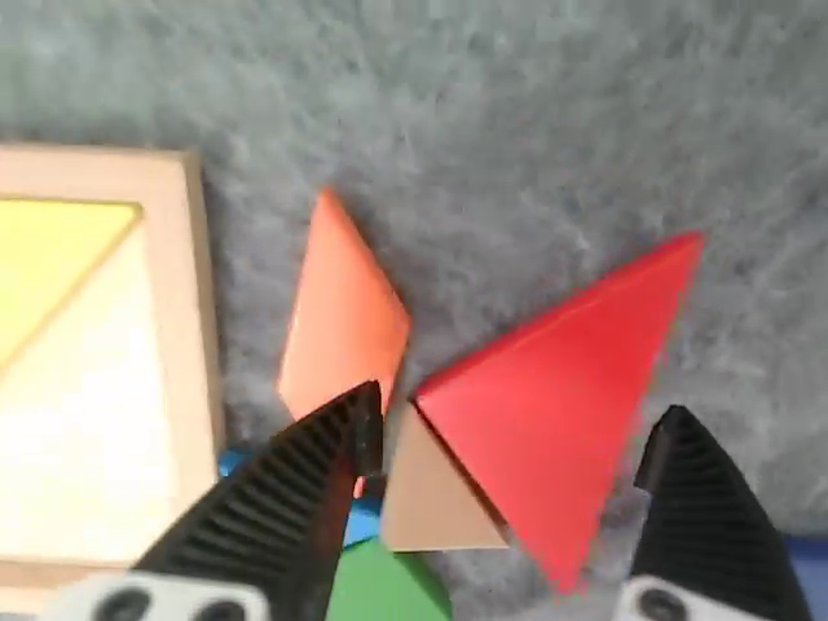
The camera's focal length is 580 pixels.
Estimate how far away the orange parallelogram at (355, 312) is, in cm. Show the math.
Physical span ~ 2.6 cm
Opposite edges: (295, 300), (409, 324)
Span in pixels = sqrt((409 - 295)**2 + (324 - 300)**2) = 116 px
Distance from the camera = focal length * physical span / span in pixels = 580 * 2.6 / 116 = 13.0 cm
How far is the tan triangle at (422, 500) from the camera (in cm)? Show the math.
Physical span ~ 2.6 cm
Opposite edges: (380, 531), (462, 471)
Span in pixels = sqrt((462 - 380)**2 + (531 - 471)**2) = 102 px
Distance from the camera = focal length * physical span / span in pixels = 580 * 2.6 / 102 = 14.8 cm
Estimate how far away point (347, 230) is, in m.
0.126
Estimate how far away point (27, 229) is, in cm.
12.6
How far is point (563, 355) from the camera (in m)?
0.133
